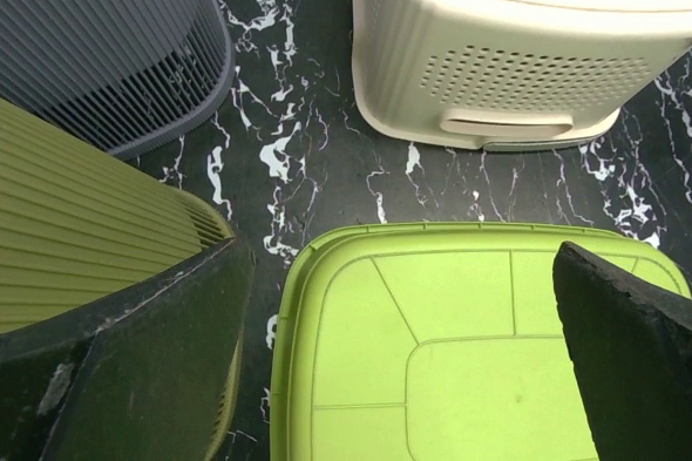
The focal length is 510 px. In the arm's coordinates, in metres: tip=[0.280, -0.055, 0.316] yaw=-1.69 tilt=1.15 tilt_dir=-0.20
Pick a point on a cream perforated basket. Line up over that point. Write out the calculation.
Cream perforated basket: at (535, 4)
Going straight down, the gripper lands at: (349, 294)
Gap right in the picture: about 0.100 m
Gap up in the picture: about 0.168 m
Picture right, in the arm's axes = (cos(yaw), sin(yaw)) = (cos(-1.69), sin(-1.69)) = (-0.119, -0.993)
Picture up, in the arm's axes = (-sin(yaw), cos(yaw)) = (0.993, -0.119)
Move = gap right * picture right + gap up * picture up = 0.100 * (-0.119, -0.993) + 0.168 * (0.993, -0.119) = (0.155, -0.119) m
New position = tip + move = (0.280, -0.055) + (0.155, -0.119) = (0.435, -0.174) m
Length of the move = sqrt(0.155^2 + (-0.119)^2) = 0.195 m
Lined up before moving (within 0.02 m)? 0.195 >= 0.02, so no
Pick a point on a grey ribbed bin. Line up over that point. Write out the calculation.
Grey ribbed bin: at (69, 12)
Going straight down, the gripper lands at: (349, 294)
Gap right in the picture: about -0.170 m
Gap up in the picture: about 0.149 m
Picture right, in the arm's axes = (cos(yaw), sin(yaw)) = (cos(-1.69), sin(-1.69)) = (-0.119, -0.993)
Picture up, in the arm's axes = (-sin(yaw), cos(yaw)) = (0.993, -0.119)
Move = gap right * picture right + gap up * picture up = -0.170 * (-0.119, -0.993) + 0.149 * (0.993, -0.119) = (0.168, 0.151) m
New position = tip + move = (0.280, -0.055) + (0.168, 0.151) = (0.448, 0.096) m
Length of the move = sqrt(0.168^2 + 0.151^2) = 0.226 m
Lined up before moving (within 0.02 m)? 0.226 >= 0.02, so no
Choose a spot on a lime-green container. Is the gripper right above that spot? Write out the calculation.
Lime-green container: at (421, 373)
Going straight down, the gripper lands at: (349, 294)
Gap right in the picture: about 0.053 m
Gap up in the picture: about -0.054 m
Picture right, in the arm's axes = (cos(yaw), sin(yaw)) = (cos(-1.69), sin(-1.69)) = (-0.119, -0.993)
Picture up, in the arm's axes = (-sin(yaw), cos(yaw)) = (0.993, -0.119)
Move = gap right * picture right + gap up * picture up = 0.053 * (-0.119, -0.993) + (-0.054) * (0.993, -0.119) = (-0.060, -0.046) m
New position = tip + move = (0.280, -0.055) + (-0.060, -0.046) = (0.220, -0.101) m
Length of the move = sqrt((-0.060)^2 + (-0.046)^2) = 0.076 m
Lined up (within 0.02 m)? 0.076 >= 0.02, so no
